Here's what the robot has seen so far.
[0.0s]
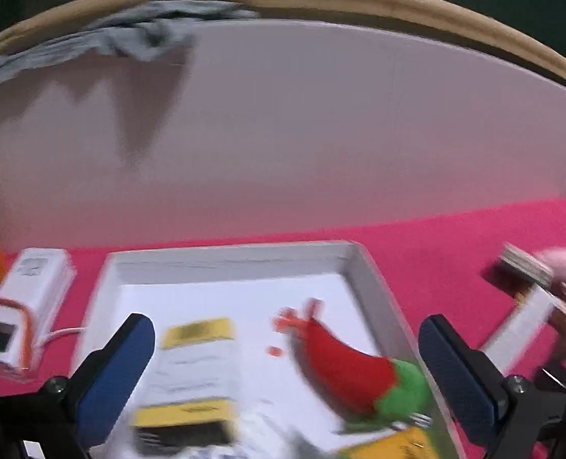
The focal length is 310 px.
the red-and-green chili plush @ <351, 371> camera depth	0.203 meters
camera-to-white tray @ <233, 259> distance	0.306 meters
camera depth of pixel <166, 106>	0.279 meters
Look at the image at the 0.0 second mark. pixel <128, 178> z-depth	0.312 meters
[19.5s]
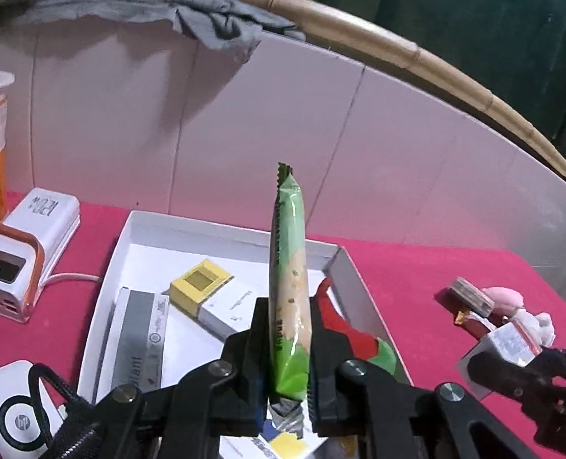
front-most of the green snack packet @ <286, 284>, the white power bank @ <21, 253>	the green snack packet
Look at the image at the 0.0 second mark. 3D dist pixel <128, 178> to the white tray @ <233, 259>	0.148 meters
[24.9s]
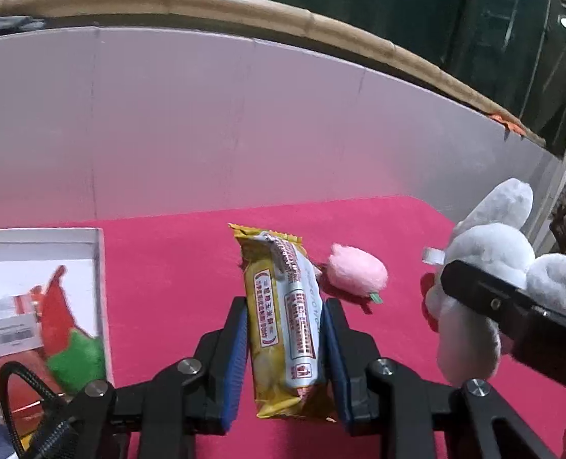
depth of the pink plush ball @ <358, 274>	0.346 meters
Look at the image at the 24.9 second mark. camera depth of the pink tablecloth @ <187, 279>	0.330 meters
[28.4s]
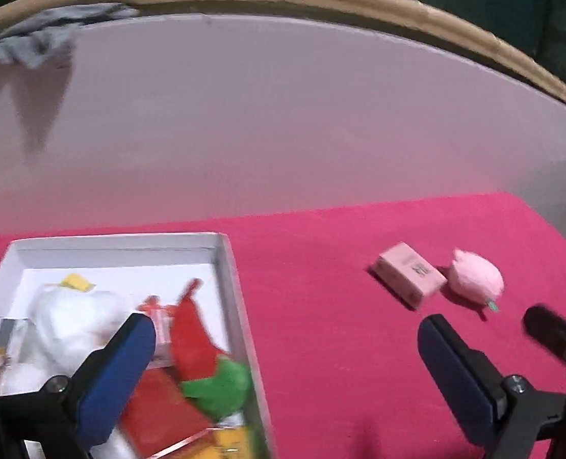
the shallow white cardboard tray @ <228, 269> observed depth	0.292 meters
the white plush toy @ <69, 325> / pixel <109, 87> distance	0.245 meters
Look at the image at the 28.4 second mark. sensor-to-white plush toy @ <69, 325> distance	0.138 meters
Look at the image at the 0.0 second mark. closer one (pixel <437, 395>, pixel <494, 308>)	pixel <437, 395>
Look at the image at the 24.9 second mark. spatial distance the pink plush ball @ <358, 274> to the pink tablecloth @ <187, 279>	0.190 meters
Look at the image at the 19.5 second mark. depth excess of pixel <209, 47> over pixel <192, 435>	0.218 meters
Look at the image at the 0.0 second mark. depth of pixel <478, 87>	0.329 meters
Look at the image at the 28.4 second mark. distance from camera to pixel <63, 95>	0.249 meters
